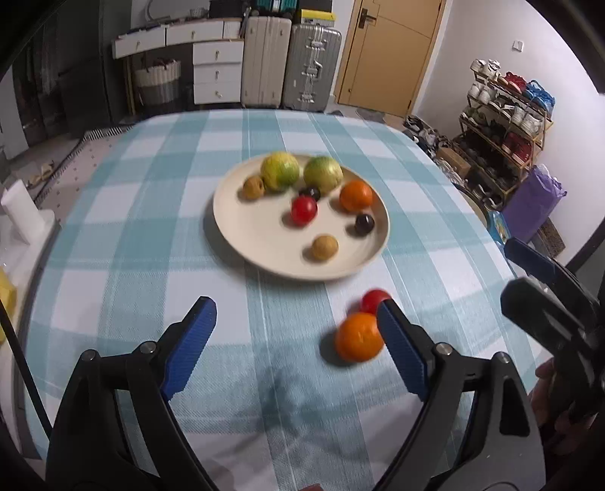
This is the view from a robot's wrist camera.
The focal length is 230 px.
The camera's distance to the tomato located at column 303, row 212 comes out to 0.24m.
The estimated depth of the orange located at column 358, row 340 from the camera is 0.15m.
The real-world width of the tomato located at column 303, row 212 is close to 0.03m.
Between the teal-and-white plaid cloth and the plate, the more distant from the lens is the plate.
